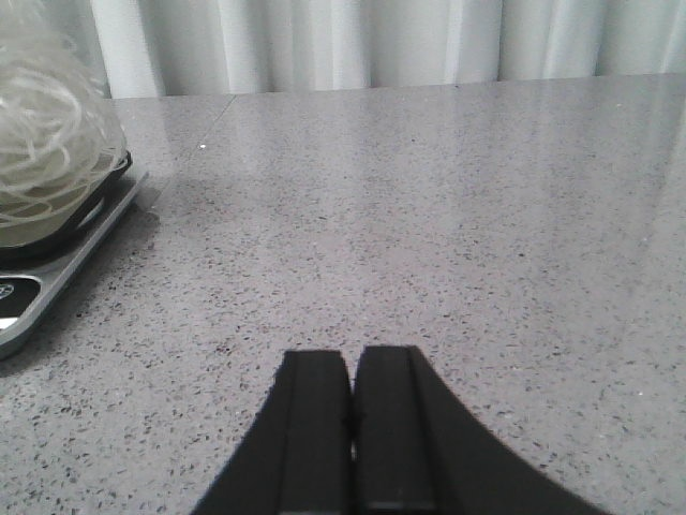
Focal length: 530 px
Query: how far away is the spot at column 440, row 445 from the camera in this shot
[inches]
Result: Its depth is about 2.9 inches.
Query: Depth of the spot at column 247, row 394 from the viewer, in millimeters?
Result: Roughly 218 millimeters.
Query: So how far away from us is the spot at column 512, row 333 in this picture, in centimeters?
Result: Estimated at 24.4 centimeters.
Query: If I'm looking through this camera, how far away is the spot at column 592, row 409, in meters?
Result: Depth: 0.204 meters.
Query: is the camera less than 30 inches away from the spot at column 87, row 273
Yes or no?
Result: Yes
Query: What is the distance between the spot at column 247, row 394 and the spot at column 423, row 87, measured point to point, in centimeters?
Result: approx 52.6 centimeters
